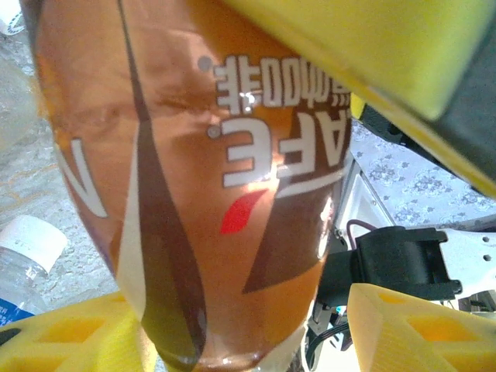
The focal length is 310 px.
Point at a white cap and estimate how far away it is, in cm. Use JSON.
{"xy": [28, 235], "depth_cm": 15.3}
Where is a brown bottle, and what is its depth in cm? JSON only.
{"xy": [202, 137], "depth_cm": 4.3}
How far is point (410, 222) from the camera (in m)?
0.640
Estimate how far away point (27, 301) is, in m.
0.141
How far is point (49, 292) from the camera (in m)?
0.189
